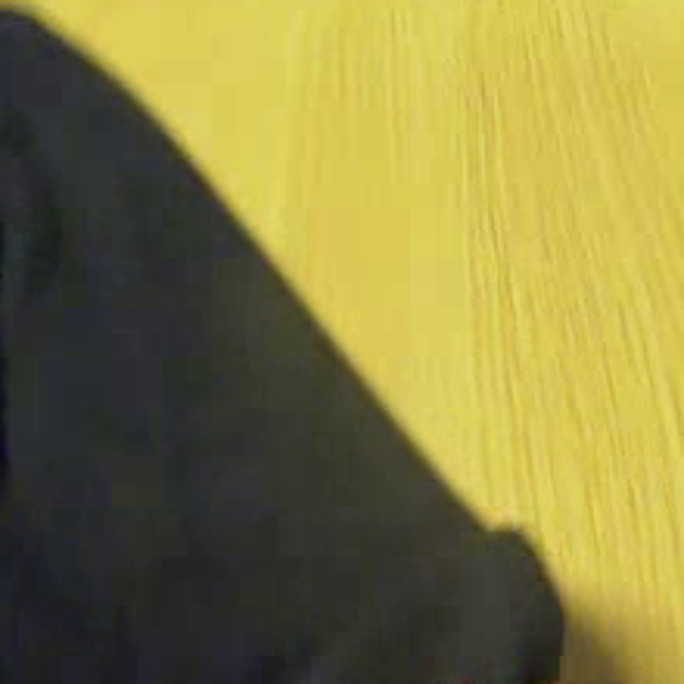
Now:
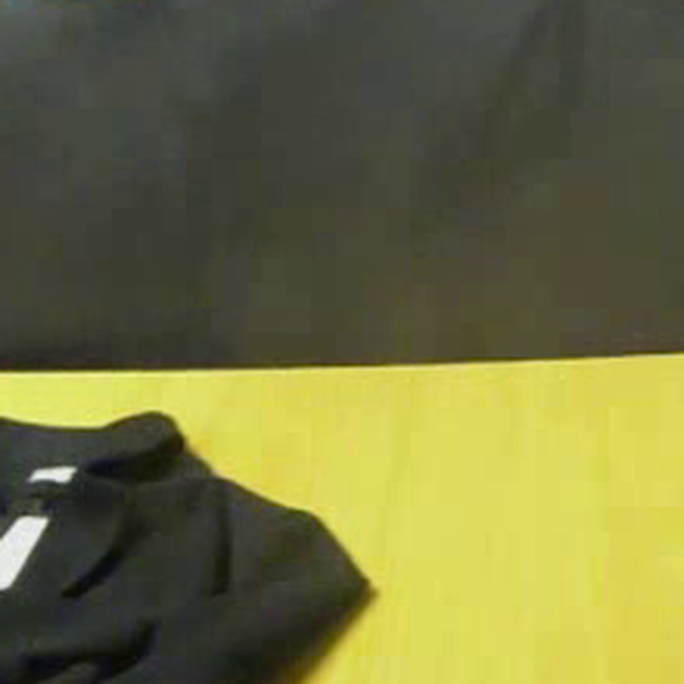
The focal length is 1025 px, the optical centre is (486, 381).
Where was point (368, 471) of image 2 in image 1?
out of view
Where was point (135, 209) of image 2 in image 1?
out of view
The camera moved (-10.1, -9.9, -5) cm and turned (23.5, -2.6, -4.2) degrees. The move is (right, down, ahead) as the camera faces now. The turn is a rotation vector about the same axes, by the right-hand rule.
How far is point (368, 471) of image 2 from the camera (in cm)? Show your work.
Same point in image 1: out of view, so can't triangulate
Depth by eye ≈ 61.1 cm
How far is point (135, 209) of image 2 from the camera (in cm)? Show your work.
Same point in image 1: out of view, so can't triangulate
Depth by eye ≈ 77.0 cm
